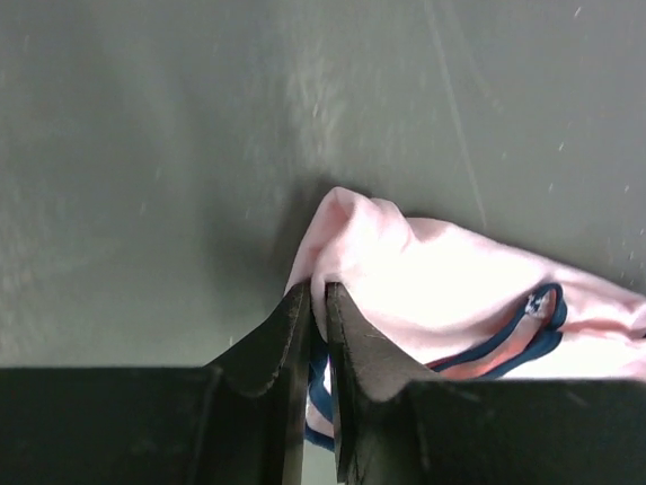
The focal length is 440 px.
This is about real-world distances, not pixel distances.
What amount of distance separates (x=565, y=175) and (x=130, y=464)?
190 millimetres

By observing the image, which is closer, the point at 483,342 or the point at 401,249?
the point at 401,249

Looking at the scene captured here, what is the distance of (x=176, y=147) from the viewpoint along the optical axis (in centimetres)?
11.8

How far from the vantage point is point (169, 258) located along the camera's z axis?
13.0 cm

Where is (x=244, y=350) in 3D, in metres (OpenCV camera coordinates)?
(-0.016, 0.021, 0.088)

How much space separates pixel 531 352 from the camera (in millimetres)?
182

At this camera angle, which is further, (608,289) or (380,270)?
(608,289)

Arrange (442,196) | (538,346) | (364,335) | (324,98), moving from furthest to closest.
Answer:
(538,346)
(442,196)
(324,98)
(364,335)

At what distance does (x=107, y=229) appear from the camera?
0.391 ft

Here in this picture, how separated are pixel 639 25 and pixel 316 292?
155 mm

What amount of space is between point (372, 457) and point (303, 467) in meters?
0.15

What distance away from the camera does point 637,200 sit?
0.664 ft

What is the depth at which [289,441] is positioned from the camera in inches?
3.27

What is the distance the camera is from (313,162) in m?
0.14

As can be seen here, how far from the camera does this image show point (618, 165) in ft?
0.62

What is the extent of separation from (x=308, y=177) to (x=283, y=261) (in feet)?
0.09

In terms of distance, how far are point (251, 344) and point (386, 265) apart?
6.8cm

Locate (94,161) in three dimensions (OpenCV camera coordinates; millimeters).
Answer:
(-59, -21, 111)

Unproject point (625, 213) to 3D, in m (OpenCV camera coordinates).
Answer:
(0.139, -0.013, 0.203)

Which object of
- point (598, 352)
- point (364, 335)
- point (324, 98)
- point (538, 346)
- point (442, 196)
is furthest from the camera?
point (598, 352)

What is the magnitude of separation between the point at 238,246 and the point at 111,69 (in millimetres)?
59

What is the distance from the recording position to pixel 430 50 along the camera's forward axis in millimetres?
134

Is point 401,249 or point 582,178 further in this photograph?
point 582,178
